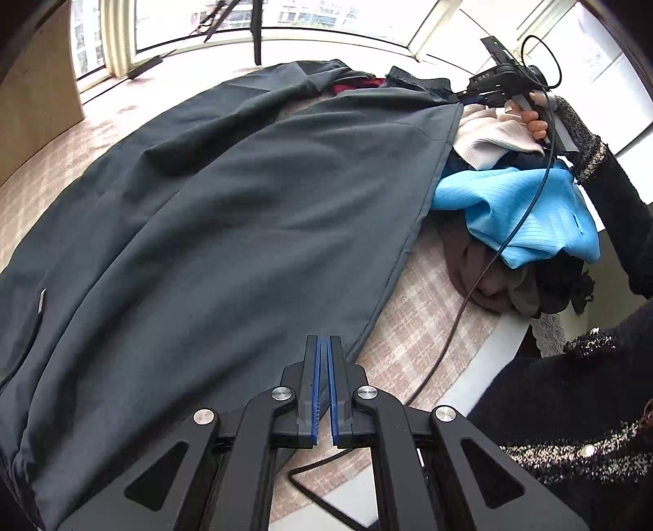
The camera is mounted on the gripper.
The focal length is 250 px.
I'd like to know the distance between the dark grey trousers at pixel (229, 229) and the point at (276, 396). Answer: around 6.3 in
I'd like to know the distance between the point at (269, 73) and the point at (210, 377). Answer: around 16.8 in
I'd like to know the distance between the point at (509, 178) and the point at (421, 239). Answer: around 4.9 in
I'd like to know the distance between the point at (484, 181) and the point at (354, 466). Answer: around 11.6 in
